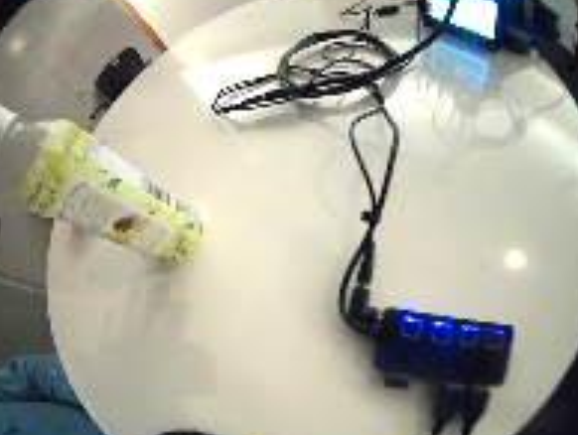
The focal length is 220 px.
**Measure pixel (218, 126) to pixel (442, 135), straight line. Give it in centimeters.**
27.8

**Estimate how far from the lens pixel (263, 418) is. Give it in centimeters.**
12.3

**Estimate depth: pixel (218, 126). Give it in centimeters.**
30.5

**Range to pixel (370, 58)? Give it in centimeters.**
28.4

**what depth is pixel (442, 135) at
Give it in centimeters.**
20.3

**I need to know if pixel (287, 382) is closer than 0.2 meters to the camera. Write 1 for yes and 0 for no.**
1

